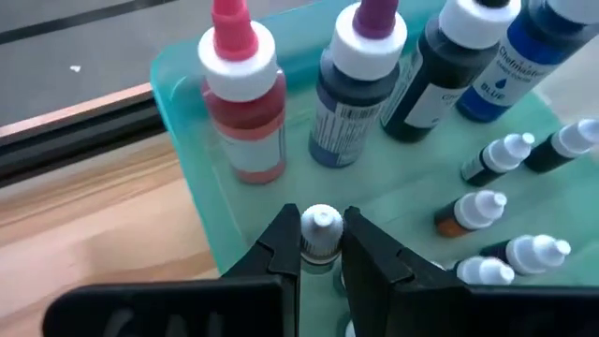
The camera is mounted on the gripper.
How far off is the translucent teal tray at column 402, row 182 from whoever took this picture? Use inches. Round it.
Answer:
7 in
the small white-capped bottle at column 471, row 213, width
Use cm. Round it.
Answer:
2 cm
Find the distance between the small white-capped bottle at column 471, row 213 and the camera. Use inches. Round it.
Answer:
6 in
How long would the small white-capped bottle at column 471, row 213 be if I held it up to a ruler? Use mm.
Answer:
41 mm
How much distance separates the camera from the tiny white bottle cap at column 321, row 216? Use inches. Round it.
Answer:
4 in
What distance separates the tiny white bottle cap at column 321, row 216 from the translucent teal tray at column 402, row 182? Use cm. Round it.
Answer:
11 cm
